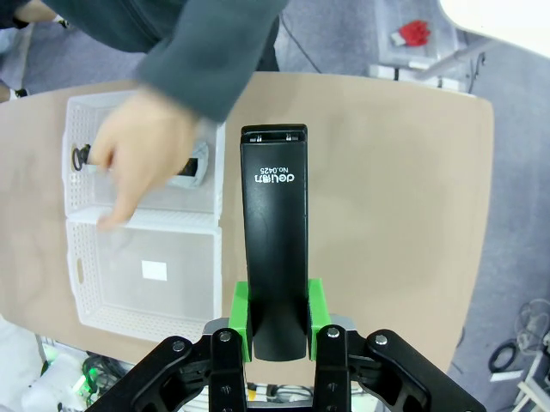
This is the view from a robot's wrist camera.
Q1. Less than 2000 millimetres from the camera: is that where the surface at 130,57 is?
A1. Yes.

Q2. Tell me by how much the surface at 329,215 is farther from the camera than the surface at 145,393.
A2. ~440 millimetres.

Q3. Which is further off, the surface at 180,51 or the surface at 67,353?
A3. The surface at 67,353.

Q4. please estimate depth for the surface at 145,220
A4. ~472 millimetres.

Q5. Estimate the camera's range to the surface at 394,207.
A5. ~508 millimetres.

